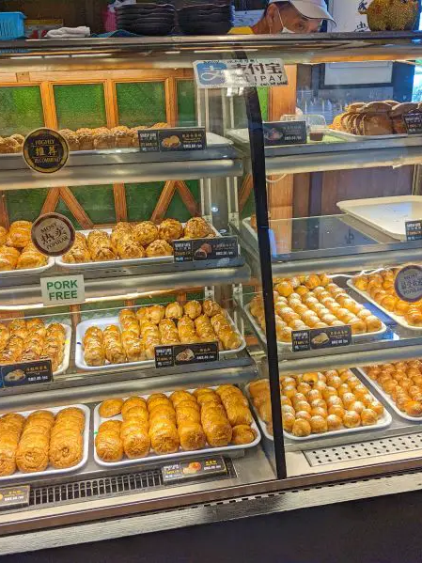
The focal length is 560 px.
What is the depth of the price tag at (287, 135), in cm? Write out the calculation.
Edge pixels: (263, 134), (307, 131)
Actual span ≈ 20.0 cm
Span in pixels = √((307 − 263)² + (134 − 131)²) = 44 px
Distance = focal length × actual span ÷ span in pixels = 560 × 20.0 ÷ 44 = 254.5 cm
